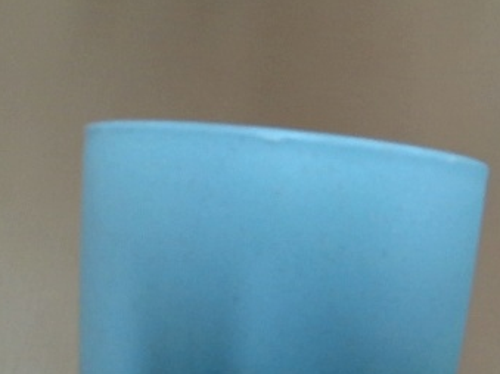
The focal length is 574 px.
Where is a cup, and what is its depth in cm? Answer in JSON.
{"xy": [275, 352], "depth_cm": 8.5}
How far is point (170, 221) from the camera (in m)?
0.08
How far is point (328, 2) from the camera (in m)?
0.52
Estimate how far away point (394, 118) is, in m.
0.51
